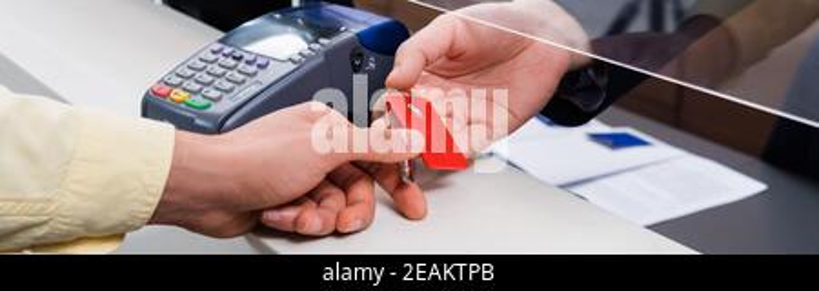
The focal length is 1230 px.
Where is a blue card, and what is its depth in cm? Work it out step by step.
Position in the image: (617, 140)
Endpoints: (588, 135), (650, 144)
Span in the image = sqrt((650 - 588)^2 + (144 - 135)^2) = 63 px
Physical span ≈ 6.5 cm
Distance from the camera = focal length * physical span / span in the image = 1230 * 6.5 / 63 = 126.9 cm
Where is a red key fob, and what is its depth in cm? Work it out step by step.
Position in the image: (430, 130)
Endpoints: (394, 93), (459, 170)
Span in the image = sqrt((459 - 394)^2 + (170 - 93)^2) = 101 px
Physical span ≈ 7.1 cm
Distance from the camera = focal length * physical span / span in the image = 1230 * 7.1 / 101 = 86.5 cm
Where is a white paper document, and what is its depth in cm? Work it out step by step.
Position in the image: (668, 190)
Endpoints: (570, 190), (767, 186)
Span in the image = sqrt((767 - 570)^2 + (190 - 186)^2) = 197 px
Physical span ≈ 19.1 cm
Distance from the camera = focal length * physical span / span in the image = 1230 * 19.1 / 197 = 119.3 cm
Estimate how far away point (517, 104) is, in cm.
105.3
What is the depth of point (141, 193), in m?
0.782
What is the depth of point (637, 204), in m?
1.167
